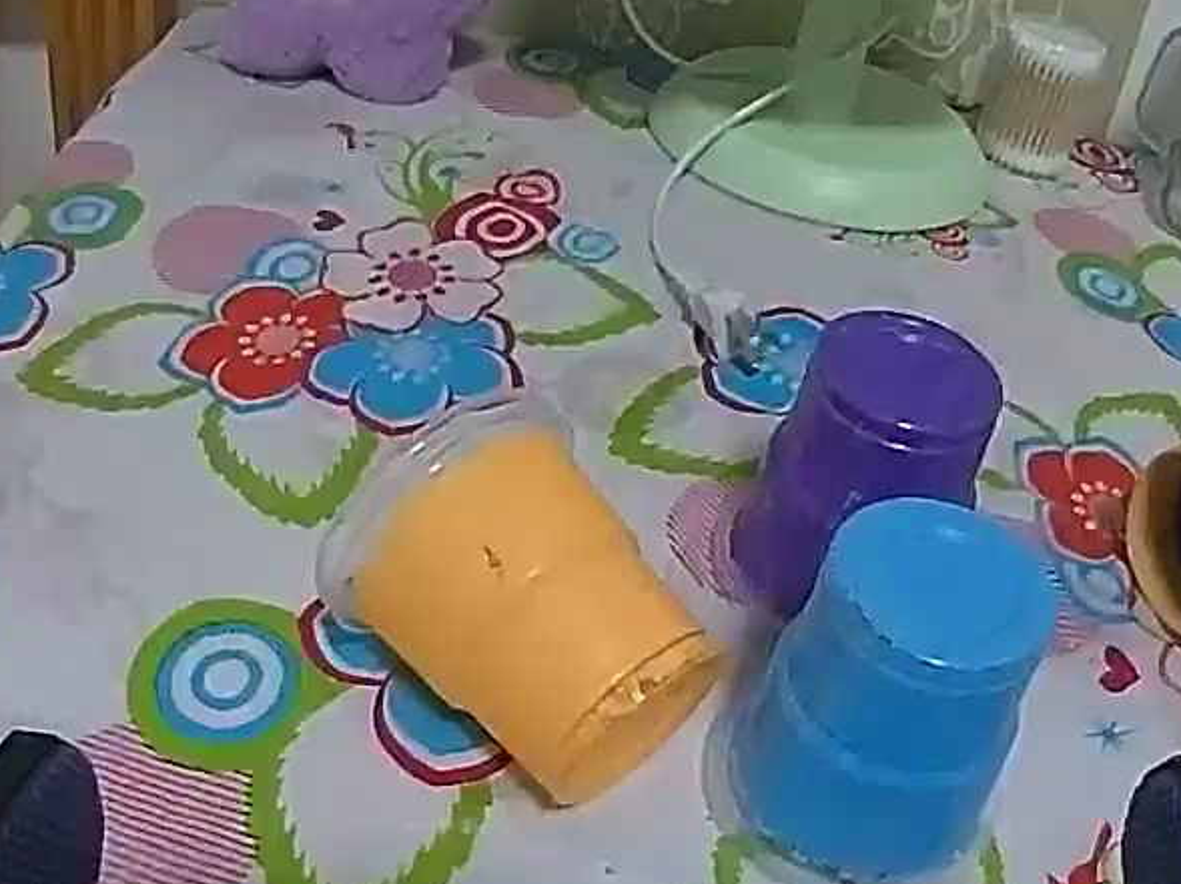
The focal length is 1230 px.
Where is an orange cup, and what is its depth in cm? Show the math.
Pixel: (522, 606)
Endpoints: (419, 683), (632, 529)
Size in pixels = √((632 - 419)² + (683 - 529)²) = 263 px
True size ≈ 6.2 cm
Distance = focal length × true size / size in pixels = 1230 × 6.2 / 263 = 29.0 cm
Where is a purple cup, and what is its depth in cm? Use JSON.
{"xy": [873, 456], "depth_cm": 30.9}
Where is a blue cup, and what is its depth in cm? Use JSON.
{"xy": [893, 696], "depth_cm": 24.6}
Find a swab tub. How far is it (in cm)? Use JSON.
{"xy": [1053, 95], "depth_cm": 61.5}
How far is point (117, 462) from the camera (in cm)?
36.6
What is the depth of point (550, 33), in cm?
68.9
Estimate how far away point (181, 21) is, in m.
0.656
